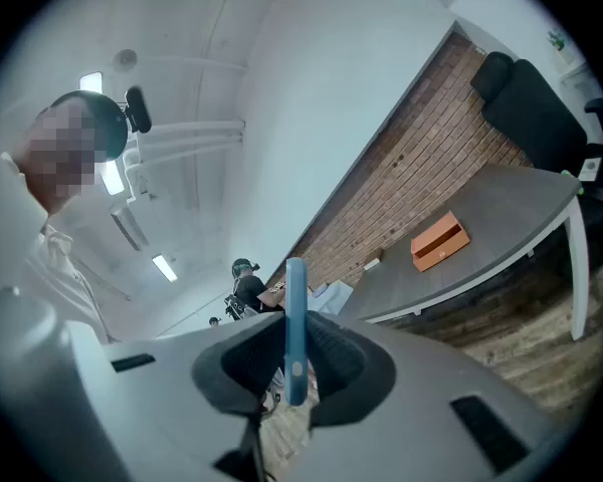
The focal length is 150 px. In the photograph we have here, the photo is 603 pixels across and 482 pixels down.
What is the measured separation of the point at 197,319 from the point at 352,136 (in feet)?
15.568

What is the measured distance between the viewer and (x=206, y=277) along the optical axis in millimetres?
3837

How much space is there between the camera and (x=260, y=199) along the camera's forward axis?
182.1 centimetres

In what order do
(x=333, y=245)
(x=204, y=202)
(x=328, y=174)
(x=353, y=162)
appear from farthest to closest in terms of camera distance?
(x=204, y=202) → (x=333, y=245) → (x=328, y=174) → (x=353, y=162)

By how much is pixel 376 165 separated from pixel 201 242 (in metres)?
3.569

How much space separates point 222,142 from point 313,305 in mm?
2160

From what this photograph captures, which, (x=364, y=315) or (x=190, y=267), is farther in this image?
(x=190, y=267)

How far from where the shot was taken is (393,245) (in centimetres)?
111.2

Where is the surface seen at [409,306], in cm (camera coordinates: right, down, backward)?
(38.4, 23.4, -45.0)

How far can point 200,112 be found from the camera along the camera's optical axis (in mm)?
1190

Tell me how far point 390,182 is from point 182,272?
4672 mm

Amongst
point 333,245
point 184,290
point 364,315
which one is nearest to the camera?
point 364,315

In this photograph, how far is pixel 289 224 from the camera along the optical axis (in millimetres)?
1671

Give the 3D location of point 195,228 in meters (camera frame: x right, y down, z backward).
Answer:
(-2.112, -0.248, -2.623)

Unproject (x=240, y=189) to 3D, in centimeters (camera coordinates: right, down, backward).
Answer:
(-87.1, -74.5, -200.8)

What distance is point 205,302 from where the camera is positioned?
3.502m

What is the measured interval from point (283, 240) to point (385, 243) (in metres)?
1.152

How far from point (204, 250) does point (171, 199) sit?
1842 millimetres

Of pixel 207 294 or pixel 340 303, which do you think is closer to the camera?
pixel 340 303

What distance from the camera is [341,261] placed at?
1.602 meters

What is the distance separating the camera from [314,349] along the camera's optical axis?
91mm

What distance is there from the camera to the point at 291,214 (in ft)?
5.198
